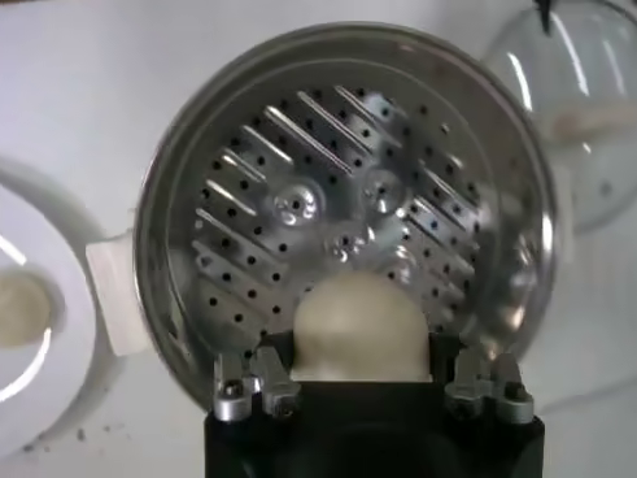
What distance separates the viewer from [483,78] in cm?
27.8

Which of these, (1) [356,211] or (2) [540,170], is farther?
(1) [356,211]

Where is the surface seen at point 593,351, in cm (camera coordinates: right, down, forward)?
(39.1, 15.9, 58.0)

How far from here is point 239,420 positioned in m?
0.14

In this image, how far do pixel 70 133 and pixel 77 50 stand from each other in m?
0.08

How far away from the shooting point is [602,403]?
579 mm

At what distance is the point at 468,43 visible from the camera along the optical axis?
49.1 cm

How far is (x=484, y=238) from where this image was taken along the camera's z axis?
0.37m

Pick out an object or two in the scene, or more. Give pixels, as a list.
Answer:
- held bun (360, 326)

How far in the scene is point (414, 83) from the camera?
0.33 meters

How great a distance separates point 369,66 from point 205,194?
15.9 centimetres

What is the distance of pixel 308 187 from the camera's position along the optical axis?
342 mm

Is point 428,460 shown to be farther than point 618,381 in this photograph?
No

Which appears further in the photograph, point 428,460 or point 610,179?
point 610,179

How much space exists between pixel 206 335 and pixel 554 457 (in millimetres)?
469

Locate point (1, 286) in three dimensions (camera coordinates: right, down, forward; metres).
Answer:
(-0.327, 0.049, 0.452)

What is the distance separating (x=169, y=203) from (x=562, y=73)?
0.49m

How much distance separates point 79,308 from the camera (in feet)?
1.50
